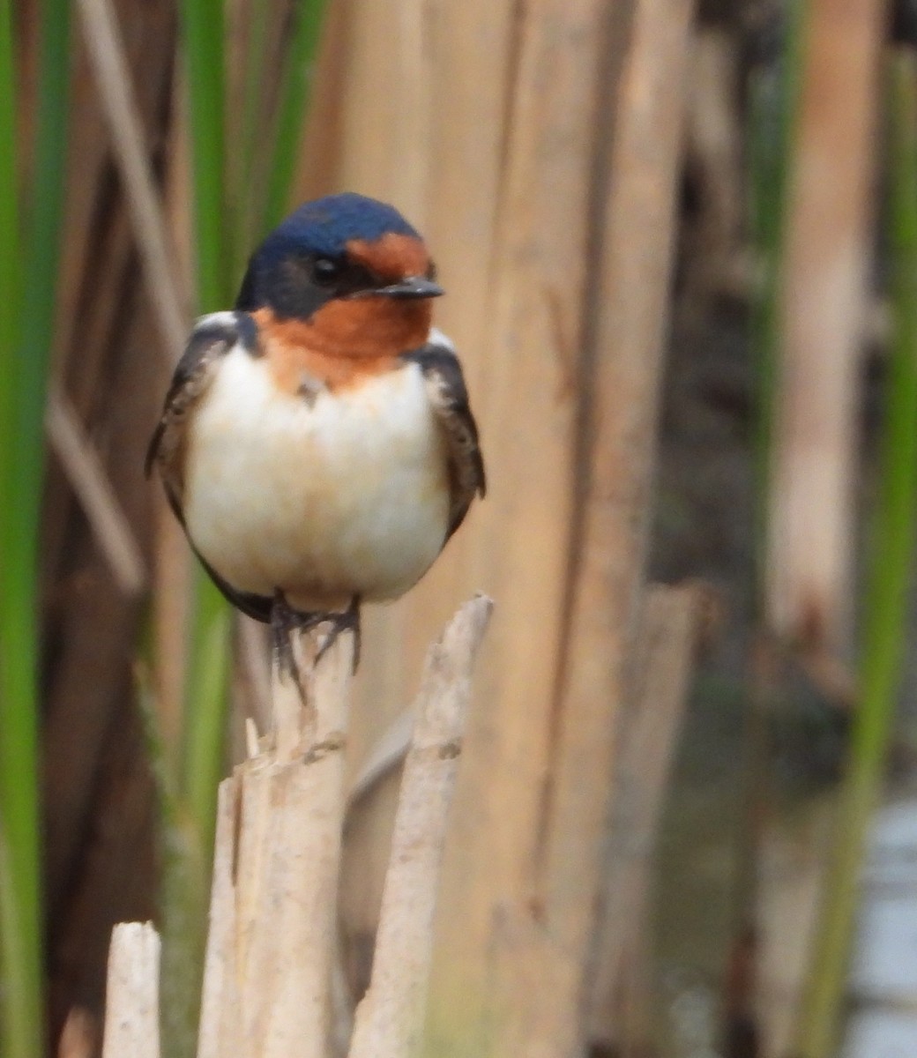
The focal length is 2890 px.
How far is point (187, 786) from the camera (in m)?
0.535
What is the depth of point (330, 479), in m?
0.497
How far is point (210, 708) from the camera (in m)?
0.532
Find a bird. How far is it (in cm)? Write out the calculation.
Position in the image: (323, 424)
Edge pixels: (289, 666), (348, 191)
Apparent span = sqrt((348 - 289)^2 + (666 - 191)^2) = 479 px
True span: about 8.4 cm
Distance from the camera = focal length * true span / apparent span = 2890 * 8.4 / 479 = 50.7 cm
